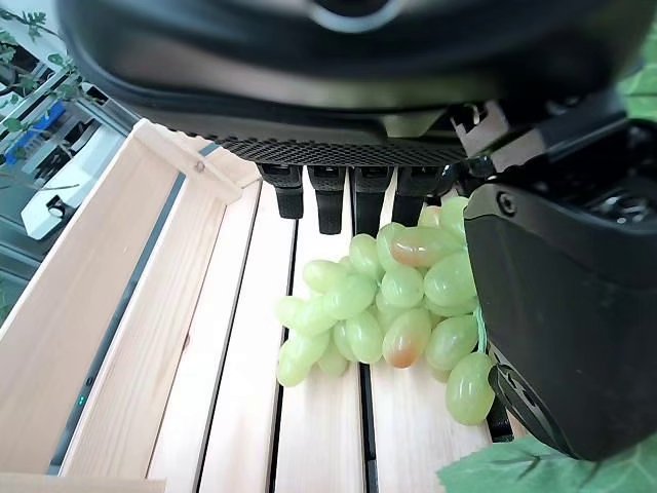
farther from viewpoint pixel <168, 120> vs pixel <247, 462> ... Pixel <247, 462>
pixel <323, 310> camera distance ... 6.8 in
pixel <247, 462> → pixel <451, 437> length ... 5.3 in
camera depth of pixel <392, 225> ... 5.9 in
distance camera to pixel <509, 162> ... 2.4 in
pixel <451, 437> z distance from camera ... 5.9 in
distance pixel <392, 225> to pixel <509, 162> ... 3.5 in
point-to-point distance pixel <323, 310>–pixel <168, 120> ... 5.0 in
